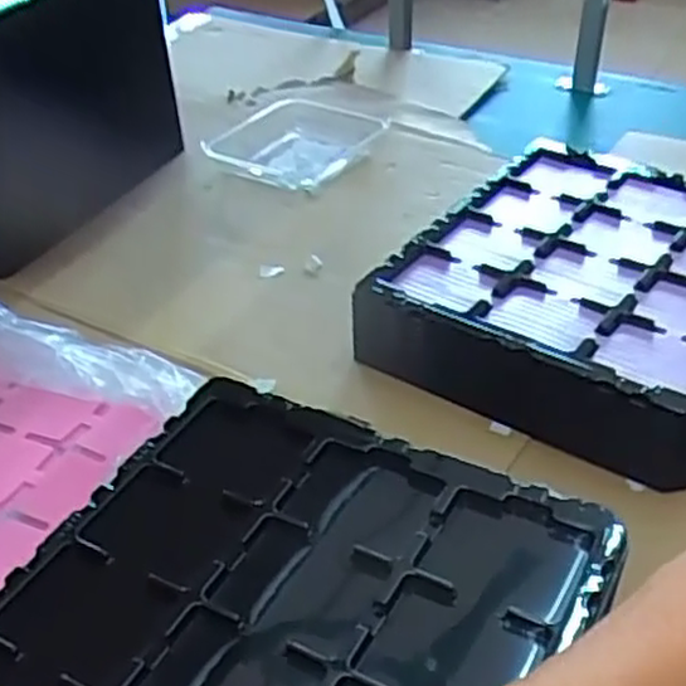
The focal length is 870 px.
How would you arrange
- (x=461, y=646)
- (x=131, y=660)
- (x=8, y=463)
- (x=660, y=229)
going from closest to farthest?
(x=131, y=660) < (x=461, y=646) < (x=8, y=463) < (x=660, y=229)

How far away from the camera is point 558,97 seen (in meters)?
1.385

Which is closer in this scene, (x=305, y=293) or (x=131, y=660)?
(x=131, y=660)

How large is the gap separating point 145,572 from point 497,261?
0.503 meters

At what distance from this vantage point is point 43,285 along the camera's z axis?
100.1cm

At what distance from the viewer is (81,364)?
2.701 feet

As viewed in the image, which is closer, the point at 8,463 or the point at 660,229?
the point at 8,463

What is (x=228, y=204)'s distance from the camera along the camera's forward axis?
114.2 cm

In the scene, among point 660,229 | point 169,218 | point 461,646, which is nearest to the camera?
point 461,646

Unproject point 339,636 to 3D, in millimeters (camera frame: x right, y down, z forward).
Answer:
(-2, 179, 519)

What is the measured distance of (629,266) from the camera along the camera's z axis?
0.861m

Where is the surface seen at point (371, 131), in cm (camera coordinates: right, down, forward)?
(4.1, -29.6, 125.9)

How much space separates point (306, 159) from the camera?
125.2cm

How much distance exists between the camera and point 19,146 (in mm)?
1028

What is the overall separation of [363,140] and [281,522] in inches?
30.97

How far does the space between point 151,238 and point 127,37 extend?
0.241 metres

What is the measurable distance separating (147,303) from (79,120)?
264mm

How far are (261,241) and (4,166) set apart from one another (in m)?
0.310

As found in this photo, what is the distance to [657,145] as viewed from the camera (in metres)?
1.232

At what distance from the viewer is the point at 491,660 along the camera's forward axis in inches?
23.64

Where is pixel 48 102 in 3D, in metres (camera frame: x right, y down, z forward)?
(-0.339, -0.275, 1.028)

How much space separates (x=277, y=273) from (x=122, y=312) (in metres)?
0.182

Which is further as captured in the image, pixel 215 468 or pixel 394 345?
pixel 394 345
